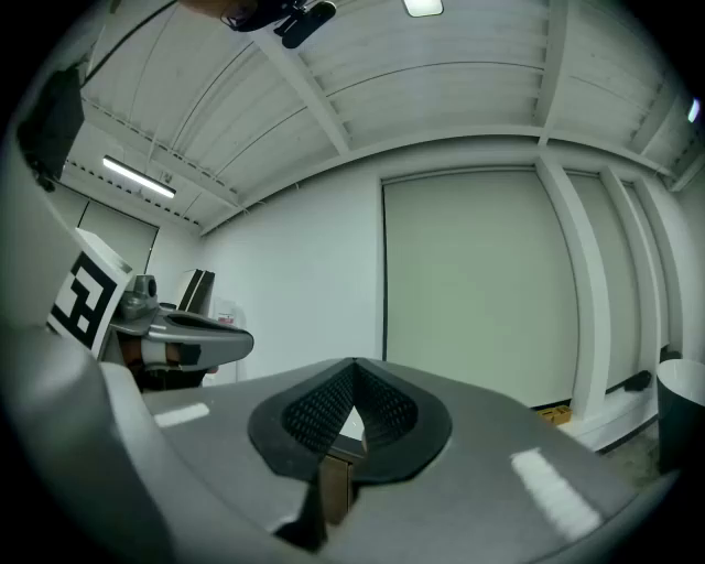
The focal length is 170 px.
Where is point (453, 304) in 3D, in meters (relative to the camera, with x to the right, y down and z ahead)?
(0.675, 0.198, 1.023)

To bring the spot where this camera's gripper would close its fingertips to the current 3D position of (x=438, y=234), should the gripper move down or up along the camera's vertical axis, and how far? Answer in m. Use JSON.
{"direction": "up", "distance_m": 0.371}

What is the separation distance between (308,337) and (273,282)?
684 millimetres

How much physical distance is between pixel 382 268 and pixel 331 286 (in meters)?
0.425

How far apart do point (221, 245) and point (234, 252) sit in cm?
62.3

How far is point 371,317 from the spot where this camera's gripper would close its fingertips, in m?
0.987

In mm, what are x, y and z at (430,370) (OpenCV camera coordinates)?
(522, 660, 992)

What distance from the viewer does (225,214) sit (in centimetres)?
227.6

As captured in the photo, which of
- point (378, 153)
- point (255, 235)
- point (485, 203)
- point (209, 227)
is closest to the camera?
point (485, 203)

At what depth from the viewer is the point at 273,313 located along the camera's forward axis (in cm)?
143.3

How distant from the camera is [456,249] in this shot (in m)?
1.080

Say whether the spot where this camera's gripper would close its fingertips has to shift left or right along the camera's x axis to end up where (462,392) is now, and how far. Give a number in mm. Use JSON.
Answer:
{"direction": "right", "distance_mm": 54}

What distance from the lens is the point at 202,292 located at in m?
1.991

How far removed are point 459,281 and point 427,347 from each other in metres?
0.511

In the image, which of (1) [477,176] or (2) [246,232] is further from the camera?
(2) [246,232]

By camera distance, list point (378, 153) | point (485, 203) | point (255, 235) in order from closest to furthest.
point (485, 203) → point (378, 153) → point (255, 235)

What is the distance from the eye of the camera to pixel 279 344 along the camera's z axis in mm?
1323

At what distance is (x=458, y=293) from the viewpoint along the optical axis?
1.022 m

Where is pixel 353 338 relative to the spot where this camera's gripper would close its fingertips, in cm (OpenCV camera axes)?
(-0.6, 37.5, 96.8)

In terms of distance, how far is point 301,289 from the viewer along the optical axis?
136.1 cm

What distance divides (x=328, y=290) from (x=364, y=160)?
4.239 ft

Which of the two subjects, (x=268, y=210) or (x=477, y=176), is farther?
(x=268, y=210)

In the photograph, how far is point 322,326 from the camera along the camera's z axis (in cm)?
119.2

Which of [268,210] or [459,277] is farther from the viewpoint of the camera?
[268,210]

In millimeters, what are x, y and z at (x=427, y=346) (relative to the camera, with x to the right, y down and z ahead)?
(508, 492, 1038)

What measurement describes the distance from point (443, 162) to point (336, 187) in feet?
3.294

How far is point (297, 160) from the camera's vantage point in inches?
60.59
